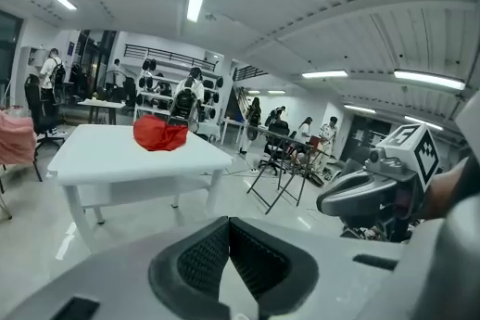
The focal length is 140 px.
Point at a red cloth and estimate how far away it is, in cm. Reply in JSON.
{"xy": [152, 133], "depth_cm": 63.6}
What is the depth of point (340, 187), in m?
0.163
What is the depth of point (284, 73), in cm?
430.7
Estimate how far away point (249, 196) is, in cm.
185.6
